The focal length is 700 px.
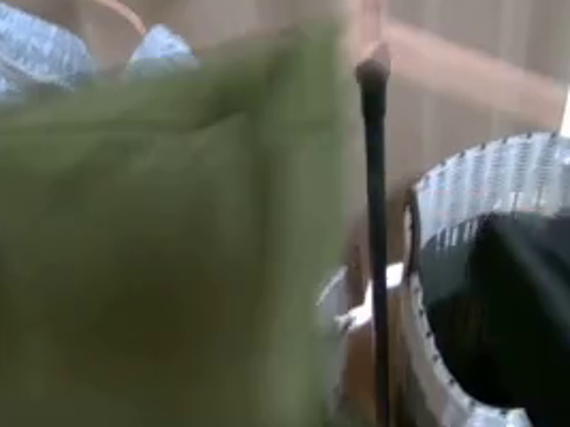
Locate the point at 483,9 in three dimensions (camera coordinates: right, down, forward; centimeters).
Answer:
(32.7, -34.5, 130.0)

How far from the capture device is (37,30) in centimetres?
53.7

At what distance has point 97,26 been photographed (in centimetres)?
86.2

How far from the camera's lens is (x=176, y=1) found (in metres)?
0.92

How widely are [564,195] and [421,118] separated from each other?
0.905ft

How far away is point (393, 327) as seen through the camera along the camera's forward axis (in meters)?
1.07

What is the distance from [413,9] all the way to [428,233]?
35.9 centimetres

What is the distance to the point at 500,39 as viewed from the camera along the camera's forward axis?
1.37m

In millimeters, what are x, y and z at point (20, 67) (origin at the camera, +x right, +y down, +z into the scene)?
(-207, -114, 528)

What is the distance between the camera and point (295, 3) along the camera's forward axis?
3.407 feet

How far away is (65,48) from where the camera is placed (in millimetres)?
528

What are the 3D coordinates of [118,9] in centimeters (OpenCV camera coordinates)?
(-21.1, -25.4, 87.1)

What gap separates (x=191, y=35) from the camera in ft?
3.14

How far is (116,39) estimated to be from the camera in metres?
0.89
